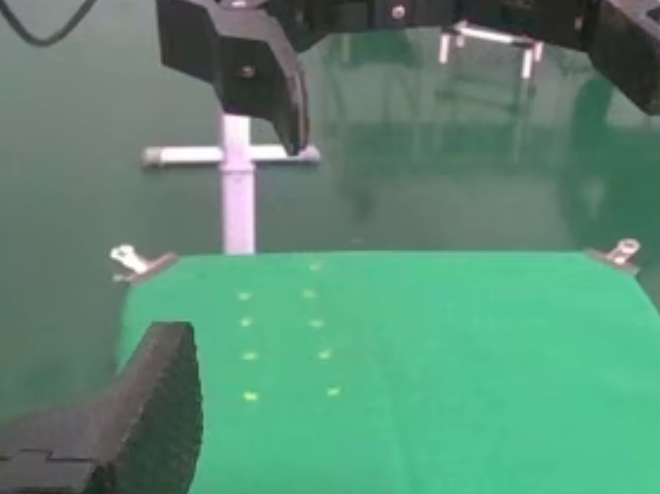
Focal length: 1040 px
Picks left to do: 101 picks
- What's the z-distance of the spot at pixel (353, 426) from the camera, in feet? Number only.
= 3.2
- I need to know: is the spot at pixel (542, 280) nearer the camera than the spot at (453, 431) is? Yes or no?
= no
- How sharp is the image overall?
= Somewhat blurry and low resolution
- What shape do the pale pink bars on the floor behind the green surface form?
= A cross shape
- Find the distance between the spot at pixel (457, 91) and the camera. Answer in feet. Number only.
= 12.1
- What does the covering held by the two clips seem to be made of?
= Fabric or cloth
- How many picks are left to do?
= There are 101 picks left to do.
